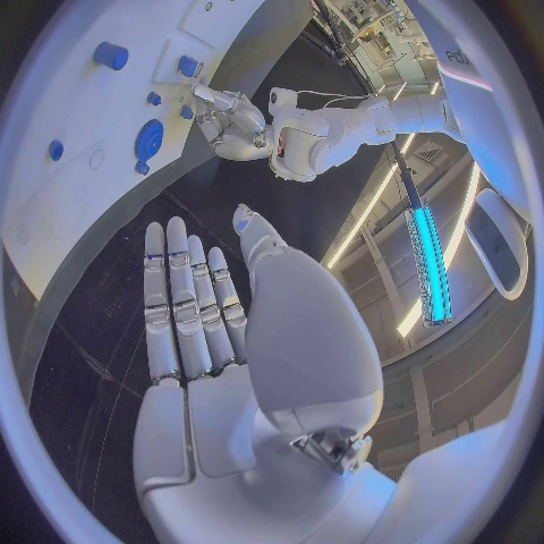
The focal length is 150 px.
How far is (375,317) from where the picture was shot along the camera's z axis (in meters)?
2.27

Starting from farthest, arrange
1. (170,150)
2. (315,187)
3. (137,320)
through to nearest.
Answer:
(315,187) > (137,320) > (170,150)

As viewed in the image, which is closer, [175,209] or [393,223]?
[175,209]

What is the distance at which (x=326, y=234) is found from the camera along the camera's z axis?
4.411ft

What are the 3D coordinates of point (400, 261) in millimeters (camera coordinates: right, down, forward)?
(2328, -140, 2063)

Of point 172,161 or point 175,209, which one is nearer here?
point 172,161

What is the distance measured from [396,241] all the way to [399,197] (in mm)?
772

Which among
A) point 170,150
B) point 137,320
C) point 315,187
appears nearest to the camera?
point 170,150

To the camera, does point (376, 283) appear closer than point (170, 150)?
No

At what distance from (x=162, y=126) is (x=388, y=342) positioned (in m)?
3.13

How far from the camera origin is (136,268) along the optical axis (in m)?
0.64

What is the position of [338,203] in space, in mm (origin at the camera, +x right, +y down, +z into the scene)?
(646, -492, 1246)

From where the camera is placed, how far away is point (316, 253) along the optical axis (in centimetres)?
140.4

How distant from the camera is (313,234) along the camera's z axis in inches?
51.72

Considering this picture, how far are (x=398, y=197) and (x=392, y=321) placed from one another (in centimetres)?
192.1

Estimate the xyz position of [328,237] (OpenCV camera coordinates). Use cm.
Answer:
(57.6, -25.5, 136.0)

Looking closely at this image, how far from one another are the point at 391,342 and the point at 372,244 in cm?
140.3

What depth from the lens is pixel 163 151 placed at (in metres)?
0.25

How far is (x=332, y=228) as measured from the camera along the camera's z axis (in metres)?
1.33

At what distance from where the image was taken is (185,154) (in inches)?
14.07

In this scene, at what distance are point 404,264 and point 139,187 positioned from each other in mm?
3264

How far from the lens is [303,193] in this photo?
1155mm

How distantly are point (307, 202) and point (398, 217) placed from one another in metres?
2.37
